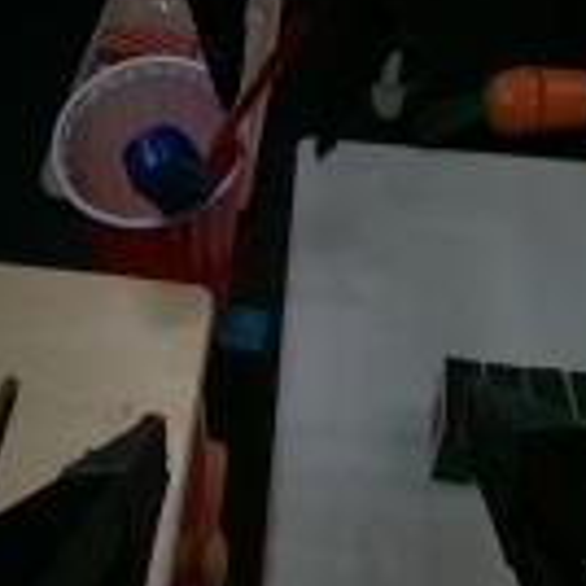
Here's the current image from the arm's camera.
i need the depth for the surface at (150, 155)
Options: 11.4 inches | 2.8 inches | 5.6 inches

11.4 inches

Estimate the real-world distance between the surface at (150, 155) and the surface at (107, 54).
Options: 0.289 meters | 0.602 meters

0.289 meters

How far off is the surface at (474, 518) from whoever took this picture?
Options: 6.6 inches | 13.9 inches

13.9 inches

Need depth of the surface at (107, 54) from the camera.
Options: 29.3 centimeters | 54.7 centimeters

54.7 centimeters

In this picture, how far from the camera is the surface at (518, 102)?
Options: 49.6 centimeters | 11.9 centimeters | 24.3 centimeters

49.6 centimeters

